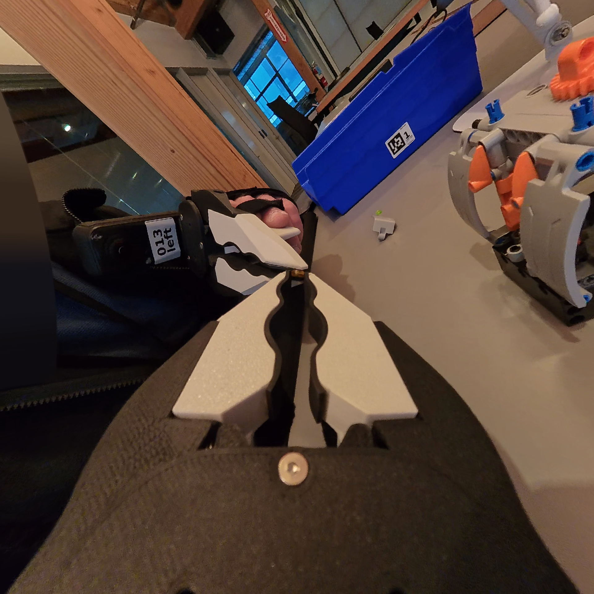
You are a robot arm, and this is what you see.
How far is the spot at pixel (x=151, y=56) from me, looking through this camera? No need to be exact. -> It's roughly 0.68 m from the lens.
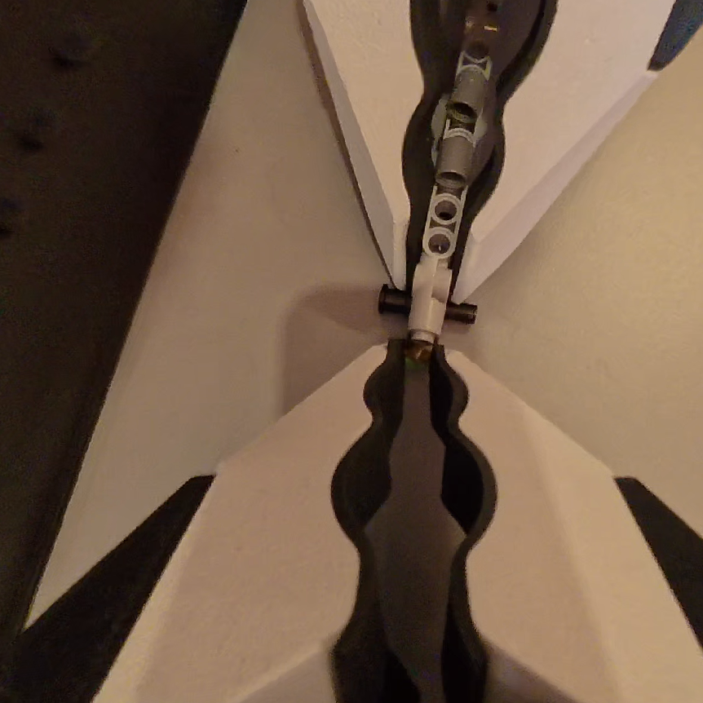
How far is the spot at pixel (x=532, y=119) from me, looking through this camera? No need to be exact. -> It's roughly 0.12 m from the lens.
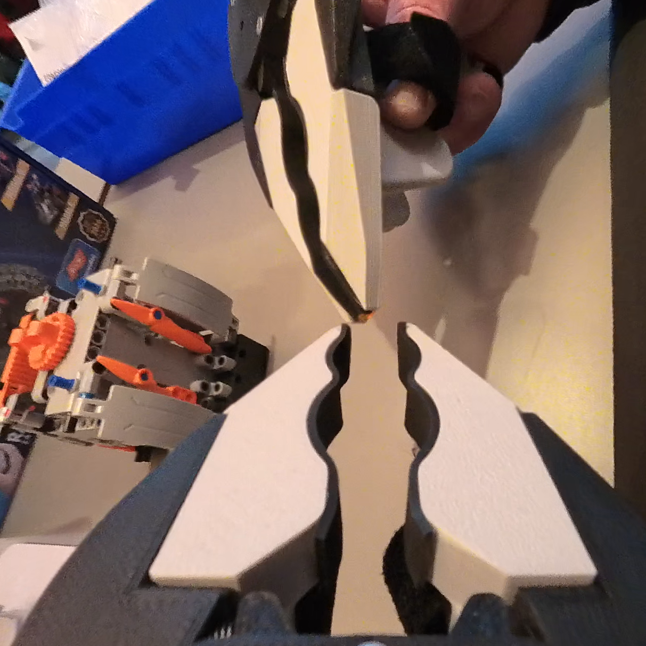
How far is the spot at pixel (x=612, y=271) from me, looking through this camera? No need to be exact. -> It's roughly 0.17 m from the lens.
